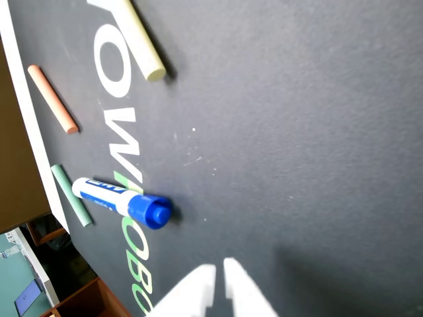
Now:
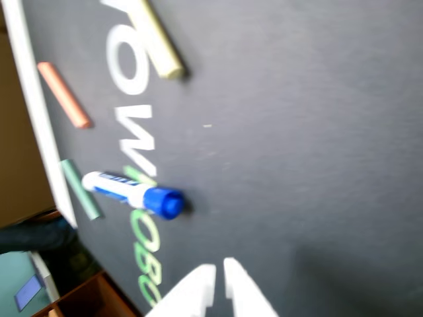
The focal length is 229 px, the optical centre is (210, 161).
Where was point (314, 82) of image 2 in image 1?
[302, 81]
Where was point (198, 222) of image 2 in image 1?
[187, 230]
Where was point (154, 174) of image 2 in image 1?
[141, 181]
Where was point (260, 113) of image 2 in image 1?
[246, 116]
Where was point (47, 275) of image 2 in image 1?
[46, 279]
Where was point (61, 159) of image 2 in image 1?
[51, 164]
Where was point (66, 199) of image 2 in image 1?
[58, 205]
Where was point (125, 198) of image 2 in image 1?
[113, 205]
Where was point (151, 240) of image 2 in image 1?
[141, 248]
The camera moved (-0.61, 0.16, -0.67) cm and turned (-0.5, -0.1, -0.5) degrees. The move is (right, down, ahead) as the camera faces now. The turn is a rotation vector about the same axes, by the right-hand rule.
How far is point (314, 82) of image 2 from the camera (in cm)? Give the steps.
In image 1: (302, 81)
Lens distortion: small
With the camera's turn undone = (302, 81) rotated by (0.5, 0.1, 0.5) degrees = (303, 80)
Disparity in x = 303 - 314 = -11 px
Pixels from centre = 303 - 210 = 93 px
Depth = (focal length * move right - pixels from centre * move ahead) / disparity = (229 * (-0.61) - 93 * (-0.67)) / (-11) = (-139.69 - (-62.31)) / (-11) = -77.38 / (-11) = 7.0 cm
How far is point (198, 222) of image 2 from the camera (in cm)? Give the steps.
In image 1: (187, 230)
Lens distortion: small
With the camera's turn undone = (187, 230) rotated by (0.5, 0.1, 0.5) degrees = (187, 228)
Disparity in x = 187 - 198 = -11 px
Pixels from centre = 187 - 210 = -23 px
Depth = (focal length * move right - pixels from centre * move ahead) / disparity = (229 * (-0.61) - (-23) * (-0.67)) / (-11) = (-139.69 - 15.41) / (-11) = -155.1 / (-11) = 14.1 cm
